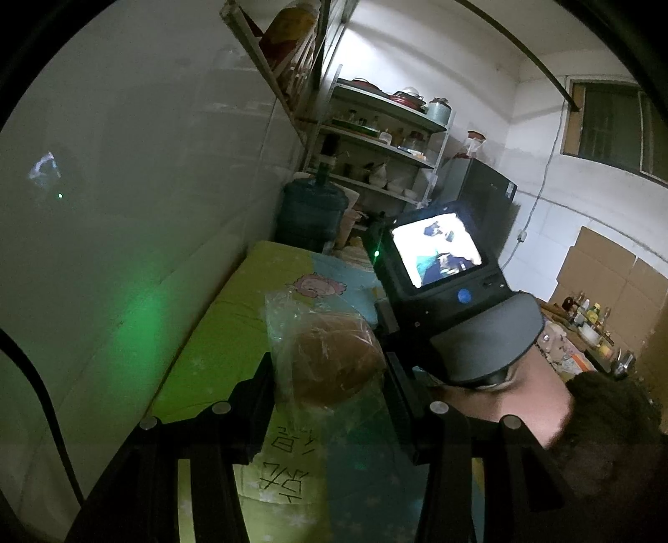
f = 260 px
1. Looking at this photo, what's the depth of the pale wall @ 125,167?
Approximately 3.1 inches.
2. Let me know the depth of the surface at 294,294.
The surface at 294,294 sits about 13.1 inches away.
